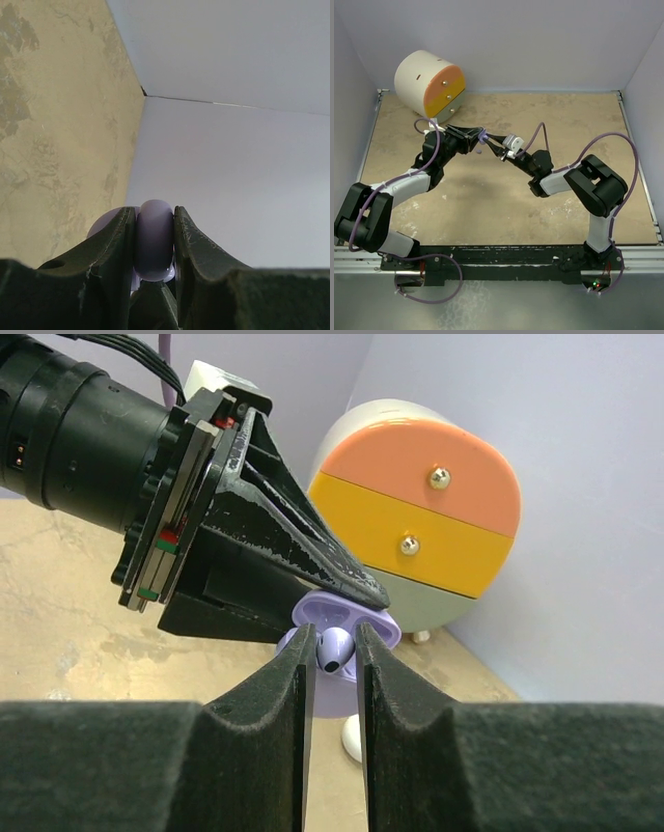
Which one's nearer, the spot at pixel (495, 475) or the spot at pixel (299, 633)?
Answer:
Of the spot at pixel (495, 475) and the spot at pixel (299, 633), the camera is closer to the spot at pixel (299, 633).
What depth would a depth sensor at the camera report for the purple earbud at (335, 645) (centimetres)? No need to be exact.
Answer:
The purple earbud at (335, 645) sits 14 cm from the camera.
Which of the spot at pixel (648, 558) or the spot at pixel (288, 775) is the shorter distance from the camera?
Answer:
Measured from the camera, the closer of the spot at pixel (648, 558) and the spot at pixel (288, 775) is the spot at pixel (288, 775).
Which is farther from the spot the photo was taken from, the spot at pixel (530, 531) or the spot at pixel (294, 496)?
Answer:
Measured from the camera, the farther of the spot at pixel (530, 531) and the spot at pixel (294, 496) is the spot at pixel (530, 531).
What's the range from the camera to the spot at pixel (362, 352) (centimetres)? No need to be exact.
Answer:
Seen from the camera, the spot at pixel (362, 352) lies at a depth of 69 cm.
